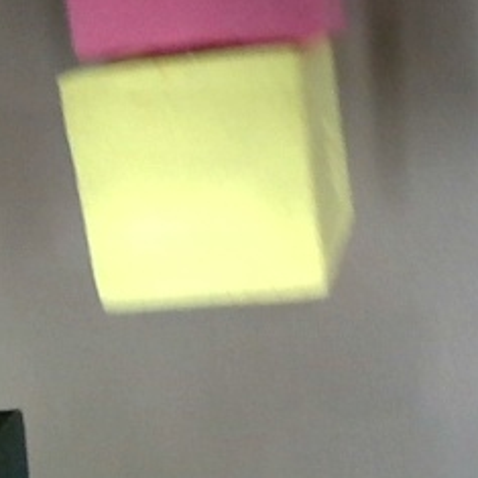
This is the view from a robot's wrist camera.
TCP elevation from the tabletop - 9.3 centimeters
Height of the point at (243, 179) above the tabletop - 6.7 centimeters
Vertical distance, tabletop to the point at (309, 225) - 6.7 centimeters
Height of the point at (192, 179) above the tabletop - 6.8 centimeters
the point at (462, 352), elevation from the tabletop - 0.0 centimeters
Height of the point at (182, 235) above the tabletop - 6.8 centimeters
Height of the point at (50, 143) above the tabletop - 0.0 centimeters
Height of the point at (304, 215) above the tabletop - 6.7 centimeters
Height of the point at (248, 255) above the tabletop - 6.8 centimeters
